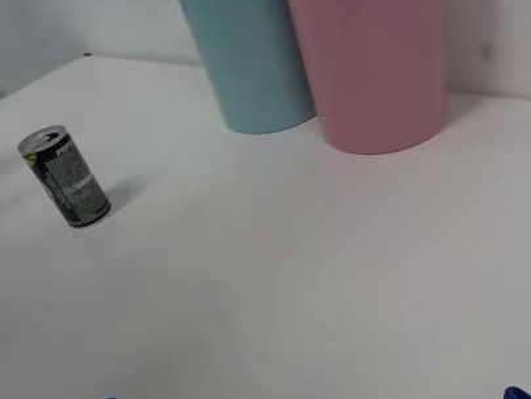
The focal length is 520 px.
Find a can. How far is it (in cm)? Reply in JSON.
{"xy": [55, 158], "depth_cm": 52.7}
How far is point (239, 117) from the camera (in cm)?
65.2
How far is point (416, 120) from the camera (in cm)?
53.8
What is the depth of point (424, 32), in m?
0.485
